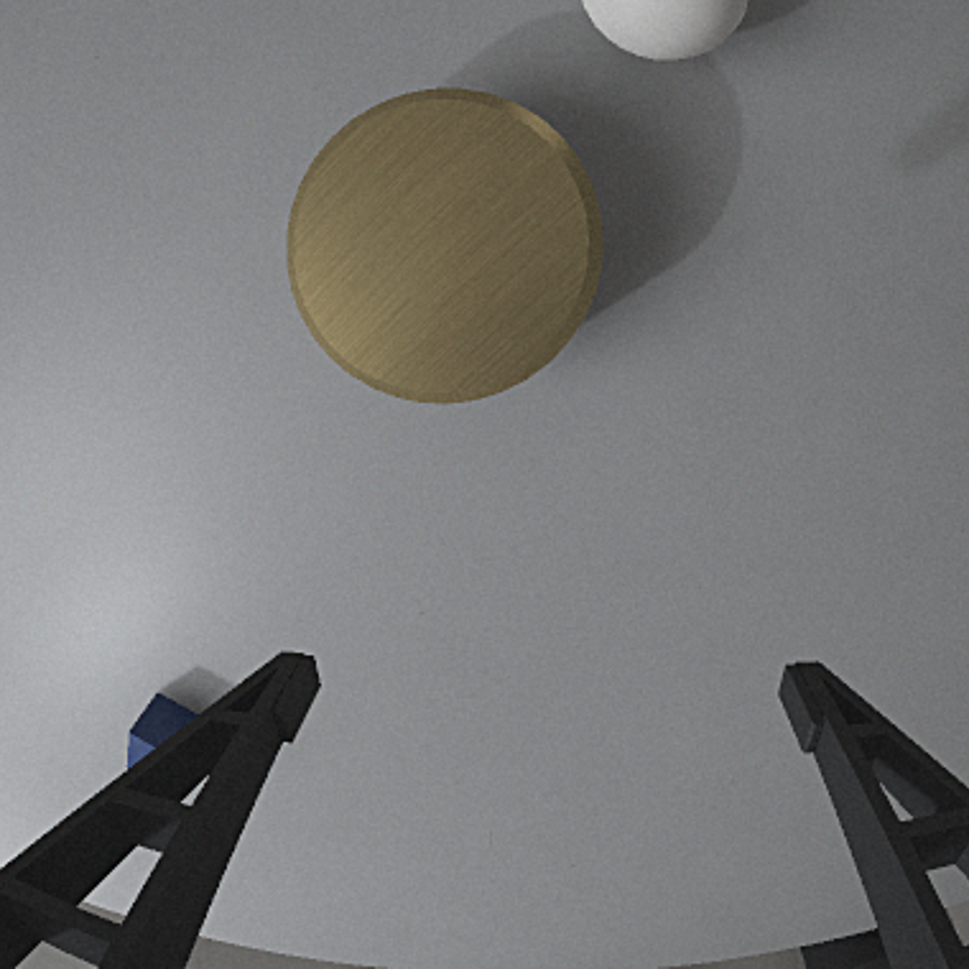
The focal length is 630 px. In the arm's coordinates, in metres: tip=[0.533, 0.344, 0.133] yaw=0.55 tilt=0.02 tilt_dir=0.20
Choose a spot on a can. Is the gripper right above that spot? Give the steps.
Can: at (444, 246)
Going straight down, the gripper lands at: (548, 470)
Offset right in the image ≈ -0.026 m
Offset up in the image ≈ 0.072 m
Image right, in the arm's axes = (cos(yaw), sin(yaw)) = (cos(0.55), sin(0.55)) = (0.853, 0.523)
Image up, in the arm's axes = (-sin(yaw), cos(yaw)) = (-0.523, 0.853)
Move = offset right × image right + offset up × image up = -0.026 × (0.853, 0.523) + 0.072 × (-0.523, 0.853) = (-0.060, 0.048) m
Target = tip + move = (0.533, 0.344) + (-0.060, 0.048) = (0.473, 0.392) m
Distance to move = √((-0.060)² + 0.048²) = 0.077 m
Lined up (within 0.02 m)? 0.077 ≥ 0.02, so no
